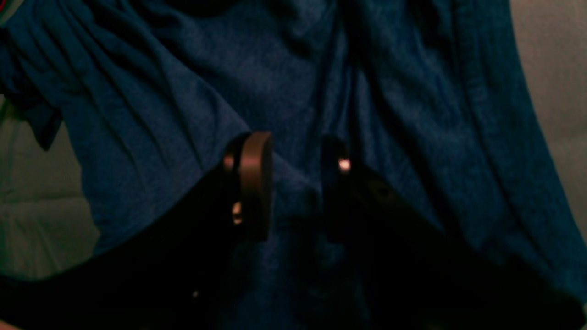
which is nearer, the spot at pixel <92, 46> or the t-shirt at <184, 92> When the spot at pixel <92, 46> and the t-shirt at <184, 92> are compared by distance to the camera, the closer is the t-shirt at <184, 92>.
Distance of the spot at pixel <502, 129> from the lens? The spot at pixel <502, 129> appears at a camera distance of 11.6 centimetres.
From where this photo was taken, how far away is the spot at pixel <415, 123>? Measured from the camera, the spot at pixel <415, 123> is 12.3 centimetres away.
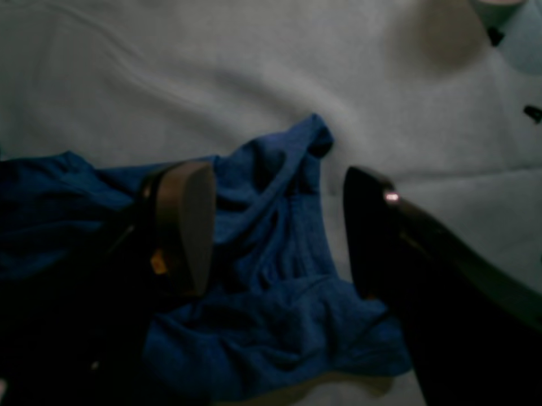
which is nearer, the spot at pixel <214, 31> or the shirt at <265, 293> When the spot at pixel <214, 31> and the shirt at <265, 293> are compared by distance to the camera, the closer is the shirt at <265, 293>.
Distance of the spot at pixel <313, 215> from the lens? The spot at pixel <313, 215> appears at a camera distance of 22.2 centimetres.
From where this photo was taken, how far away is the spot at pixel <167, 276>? Measured from the camera, the spot at pixel <167, 276> is 8.8 centimetres away.
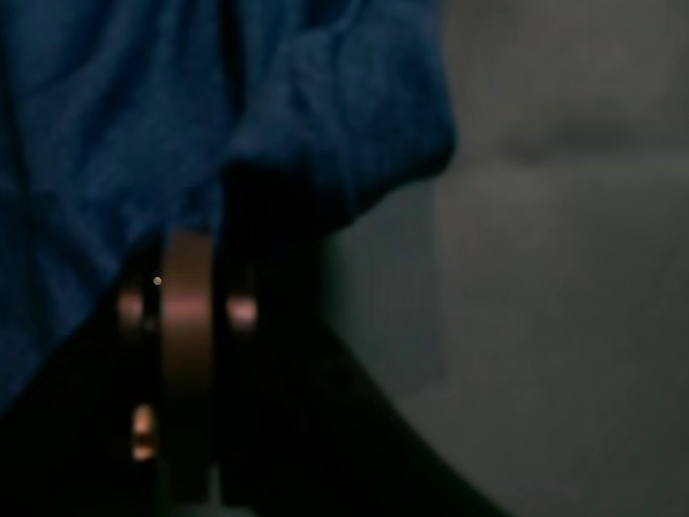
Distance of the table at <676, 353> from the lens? The table at <676, 353> appears at a camera distance of 14.8 centimetres.
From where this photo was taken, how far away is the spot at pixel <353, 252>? Measured from the camera, the spot at pixel <353, 252> is 15.6 centimetres away.
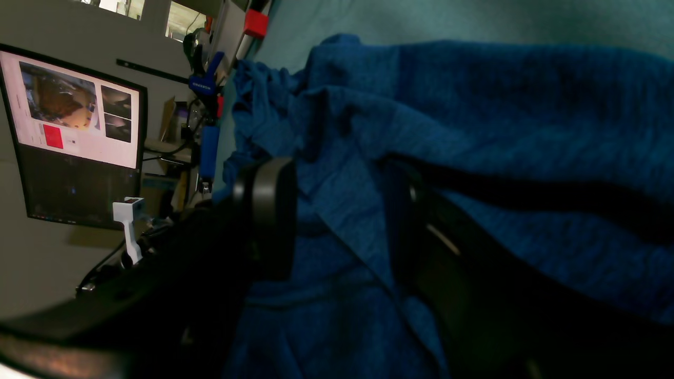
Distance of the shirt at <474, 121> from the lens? The shirt at <474, 121> appears at a camera distance of 11.6 centimetres.
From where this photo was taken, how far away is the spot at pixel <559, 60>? Measured from the camera, the spot at pixel <559, 60> is 9.1 centimetres away.
